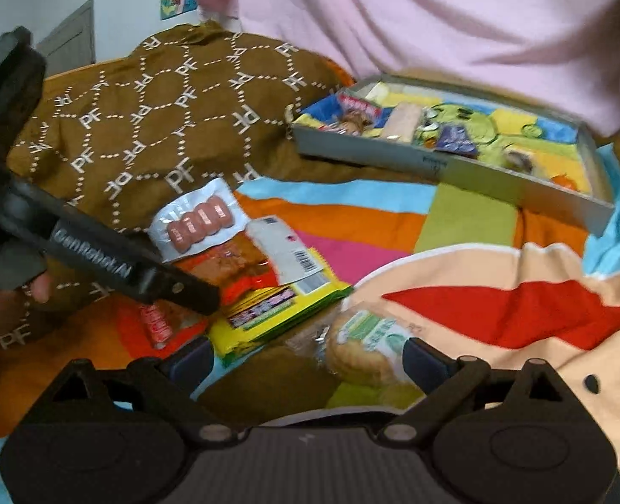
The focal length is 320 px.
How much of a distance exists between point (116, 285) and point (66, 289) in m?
0.17

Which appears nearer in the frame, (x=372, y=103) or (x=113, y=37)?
(x=372, y=103)

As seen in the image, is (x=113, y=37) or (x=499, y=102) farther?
(x=113, y=37)

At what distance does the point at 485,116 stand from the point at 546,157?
0.12m

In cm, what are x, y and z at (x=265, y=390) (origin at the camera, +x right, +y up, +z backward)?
(-2.7, -8.4, -17.8)

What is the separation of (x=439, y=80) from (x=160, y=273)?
1.585ft

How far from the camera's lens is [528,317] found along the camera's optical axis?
18.1 centimetres

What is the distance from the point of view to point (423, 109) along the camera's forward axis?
1.192 feet

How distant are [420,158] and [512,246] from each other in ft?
0.38

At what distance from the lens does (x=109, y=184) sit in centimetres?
28.5

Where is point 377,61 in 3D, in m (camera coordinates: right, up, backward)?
(0.112, 0.320, -0.453)

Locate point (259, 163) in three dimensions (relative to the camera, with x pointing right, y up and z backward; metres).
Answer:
(-0.059, 0.106, -0.365)

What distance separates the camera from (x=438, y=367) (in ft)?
0.32

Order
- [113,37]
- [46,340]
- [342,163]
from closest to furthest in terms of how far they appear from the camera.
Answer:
[46,340] < [342,163] < [113,37]

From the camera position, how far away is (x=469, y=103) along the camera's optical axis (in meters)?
0.41

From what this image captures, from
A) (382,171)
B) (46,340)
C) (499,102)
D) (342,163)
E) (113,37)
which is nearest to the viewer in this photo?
(46,340)

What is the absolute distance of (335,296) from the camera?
0.23 meters

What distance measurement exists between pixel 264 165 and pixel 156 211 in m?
0.14

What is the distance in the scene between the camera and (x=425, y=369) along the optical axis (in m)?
0.11

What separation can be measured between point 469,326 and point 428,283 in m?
0.05

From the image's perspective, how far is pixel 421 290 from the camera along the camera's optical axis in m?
0.22

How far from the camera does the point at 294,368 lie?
191mm

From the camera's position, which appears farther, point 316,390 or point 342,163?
point 342,163
